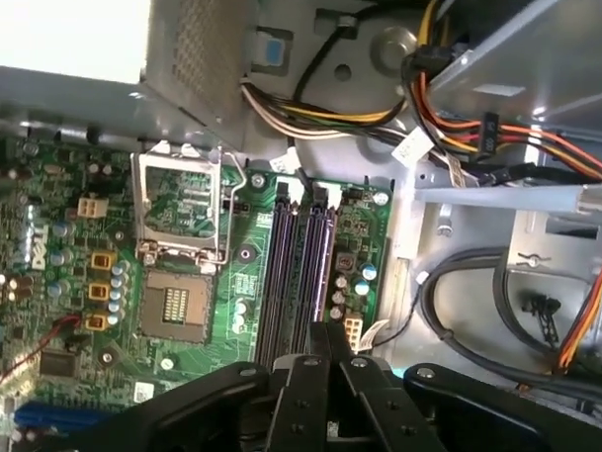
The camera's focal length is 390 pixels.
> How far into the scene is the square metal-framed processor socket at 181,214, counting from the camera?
228 mm
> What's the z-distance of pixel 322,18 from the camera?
229 mm
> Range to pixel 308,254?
225 mm
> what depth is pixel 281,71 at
231 mm
